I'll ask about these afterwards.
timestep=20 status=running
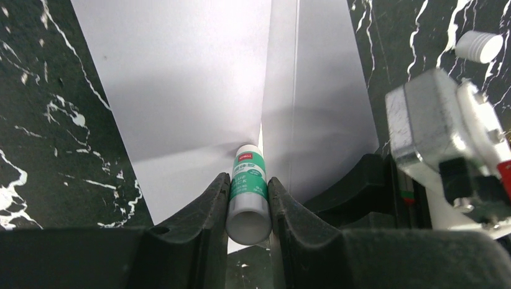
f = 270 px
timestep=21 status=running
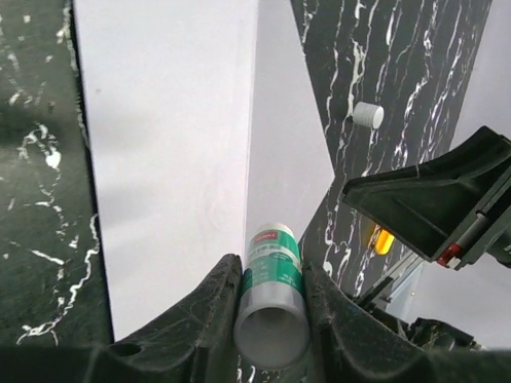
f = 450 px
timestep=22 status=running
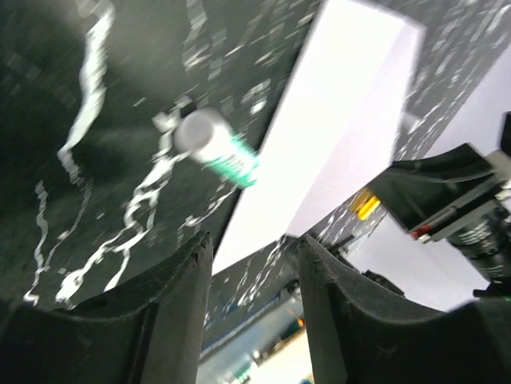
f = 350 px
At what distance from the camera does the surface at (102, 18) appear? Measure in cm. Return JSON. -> {"value_cm": 10.1}
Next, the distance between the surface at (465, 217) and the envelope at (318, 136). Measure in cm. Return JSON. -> {"value_cm": 18.1}
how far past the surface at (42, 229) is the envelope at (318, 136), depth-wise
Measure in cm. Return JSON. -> {"value_cm": 12.8}
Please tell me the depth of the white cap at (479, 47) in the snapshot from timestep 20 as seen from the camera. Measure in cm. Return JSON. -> {"value_cm": 19.8}
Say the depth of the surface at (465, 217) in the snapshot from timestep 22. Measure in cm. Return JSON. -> {"value_cm": 32.8}
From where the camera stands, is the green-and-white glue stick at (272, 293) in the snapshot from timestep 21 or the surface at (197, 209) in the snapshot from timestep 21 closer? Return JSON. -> {"value": "green-and-white glue stick at (272, 293) in the snapshot from timestep 21"}
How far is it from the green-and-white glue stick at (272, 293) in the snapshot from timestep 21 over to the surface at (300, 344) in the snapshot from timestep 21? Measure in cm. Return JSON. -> {"value_cm": 1.5}
